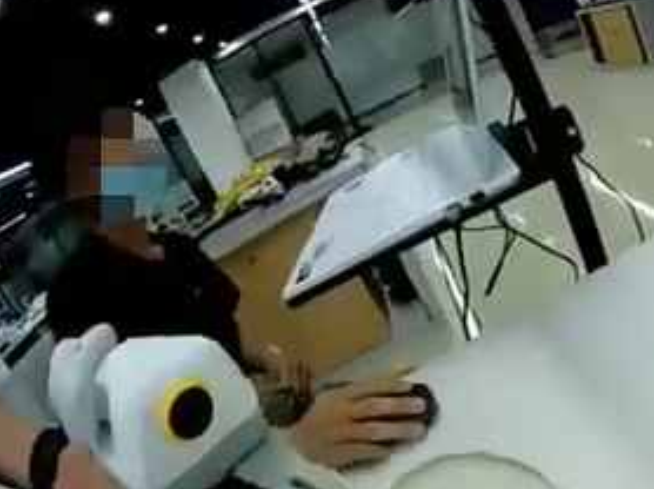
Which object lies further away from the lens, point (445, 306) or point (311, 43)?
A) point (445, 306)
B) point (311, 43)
B) point (311, 43)
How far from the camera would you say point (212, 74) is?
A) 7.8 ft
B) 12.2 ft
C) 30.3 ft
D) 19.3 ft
D) 19.3 ft
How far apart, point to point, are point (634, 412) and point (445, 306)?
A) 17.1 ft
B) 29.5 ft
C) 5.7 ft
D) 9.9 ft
C) 5.7 ft
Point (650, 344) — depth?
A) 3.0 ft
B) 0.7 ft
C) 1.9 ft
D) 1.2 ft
D) 1.2 ft
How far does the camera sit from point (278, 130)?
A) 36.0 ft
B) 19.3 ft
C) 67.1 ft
B) 19.3 ft
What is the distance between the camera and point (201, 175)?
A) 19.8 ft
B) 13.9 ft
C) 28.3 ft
A) 19.8 ft
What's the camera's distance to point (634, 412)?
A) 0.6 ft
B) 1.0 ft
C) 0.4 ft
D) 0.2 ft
B) 1.0 ft
